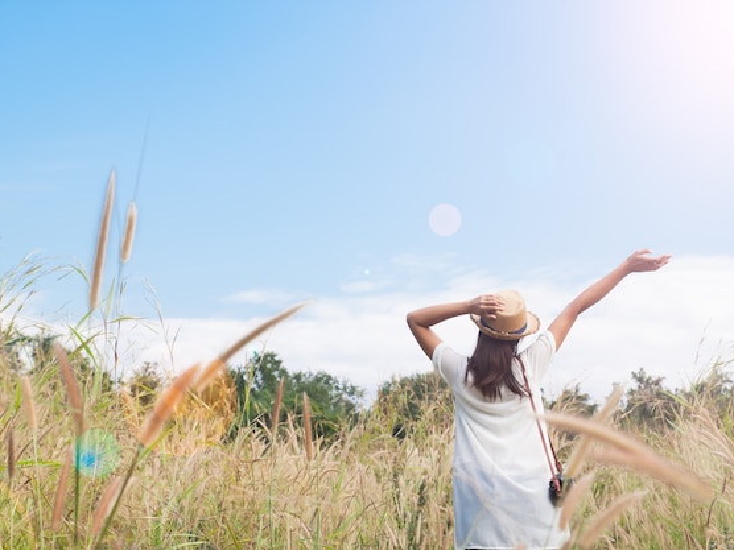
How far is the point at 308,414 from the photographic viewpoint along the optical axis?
2681 millimetres

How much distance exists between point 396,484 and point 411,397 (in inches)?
71.2

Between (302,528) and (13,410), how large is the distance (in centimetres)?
147

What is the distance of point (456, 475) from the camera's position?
377 centimetres

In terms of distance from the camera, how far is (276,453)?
5110 mm

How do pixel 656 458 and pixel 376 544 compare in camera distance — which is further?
pixel 376 544

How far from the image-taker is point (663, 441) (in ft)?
20.2

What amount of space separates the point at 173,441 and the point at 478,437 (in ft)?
7.18

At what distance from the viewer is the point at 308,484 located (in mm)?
3879

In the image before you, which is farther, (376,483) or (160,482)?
(376,483)

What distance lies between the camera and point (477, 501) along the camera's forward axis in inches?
144

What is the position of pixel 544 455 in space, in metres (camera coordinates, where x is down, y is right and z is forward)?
(0.85, 0.84, 3.69)

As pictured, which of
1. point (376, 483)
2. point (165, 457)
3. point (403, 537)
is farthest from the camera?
point (376, 483)

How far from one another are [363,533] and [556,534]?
3.95ft

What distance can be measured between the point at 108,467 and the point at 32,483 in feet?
1.41

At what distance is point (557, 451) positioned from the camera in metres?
6.14

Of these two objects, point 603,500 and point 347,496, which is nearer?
point 347,496

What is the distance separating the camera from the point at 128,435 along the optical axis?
4.43 meters

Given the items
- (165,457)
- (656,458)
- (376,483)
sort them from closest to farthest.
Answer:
(656,458) < (165,457) < (376,483)

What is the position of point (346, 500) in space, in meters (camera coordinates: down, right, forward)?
(1.23, -0.11, 4.25)

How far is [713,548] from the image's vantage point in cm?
358

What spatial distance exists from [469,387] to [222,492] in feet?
4.39

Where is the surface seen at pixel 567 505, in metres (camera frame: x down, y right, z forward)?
(0.36, 0.31, 1.23)
